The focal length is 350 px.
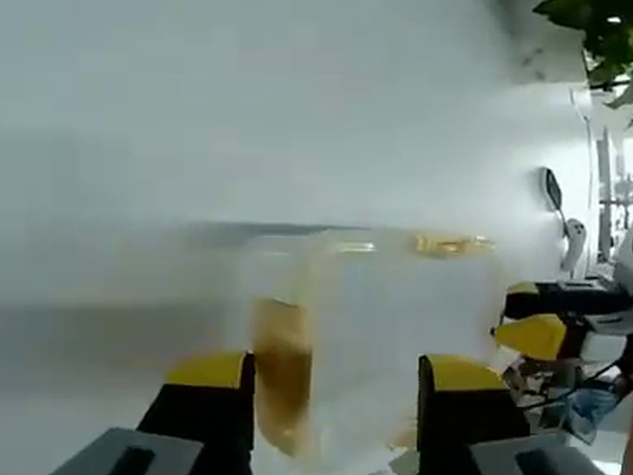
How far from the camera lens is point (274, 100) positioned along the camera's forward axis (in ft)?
0.60

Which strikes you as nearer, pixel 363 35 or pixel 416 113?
pixel 363 35

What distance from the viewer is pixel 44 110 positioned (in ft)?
0.36

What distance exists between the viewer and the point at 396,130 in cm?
24.8

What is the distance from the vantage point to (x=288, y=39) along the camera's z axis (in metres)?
0.18

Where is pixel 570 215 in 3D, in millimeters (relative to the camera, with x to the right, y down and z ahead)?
(605, -35, 682)

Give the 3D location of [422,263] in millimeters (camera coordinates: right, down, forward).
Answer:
(86, 22, 278)

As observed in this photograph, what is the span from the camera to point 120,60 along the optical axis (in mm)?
129

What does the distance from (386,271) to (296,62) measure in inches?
6.08

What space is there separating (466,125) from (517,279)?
24.9 cm

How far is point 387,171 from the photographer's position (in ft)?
0.80

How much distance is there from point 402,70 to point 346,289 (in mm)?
174

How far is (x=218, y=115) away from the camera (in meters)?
0.16

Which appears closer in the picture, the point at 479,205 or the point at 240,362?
the point at 240,362

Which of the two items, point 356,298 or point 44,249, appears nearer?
point 44,249

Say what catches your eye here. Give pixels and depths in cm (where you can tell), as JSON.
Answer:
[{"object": "white table", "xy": [145, 48], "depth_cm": 13.5}, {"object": "clear plastic container", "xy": [361, 331]}, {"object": "yellow latch", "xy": [283, 381], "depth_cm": 11.5}]

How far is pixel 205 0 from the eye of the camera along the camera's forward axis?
14.8 centimetres

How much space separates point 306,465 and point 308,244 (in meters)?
0.16
